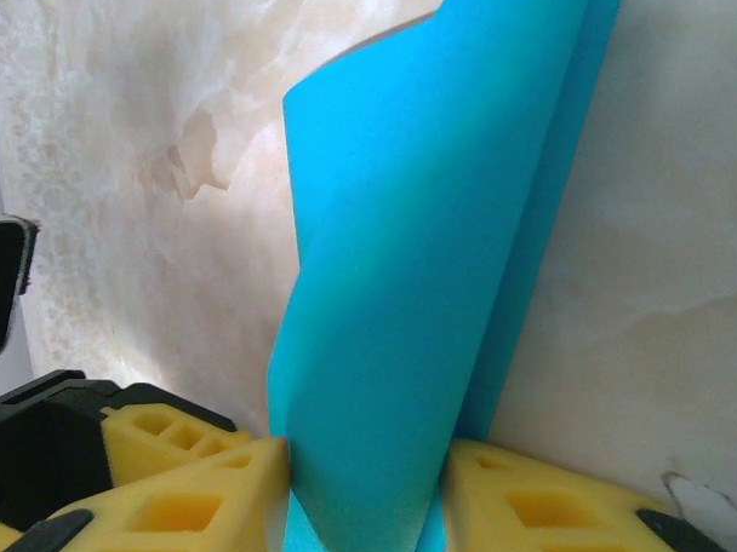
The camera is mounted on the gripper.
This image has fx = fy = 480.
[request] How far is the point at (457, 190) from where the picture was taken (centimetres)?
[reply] 6.8 centimetres
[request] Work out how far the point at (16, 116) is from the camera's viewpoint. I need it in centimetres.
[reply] 39.5 centimetres
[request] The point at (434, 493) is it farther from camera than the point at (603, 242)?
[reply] yep
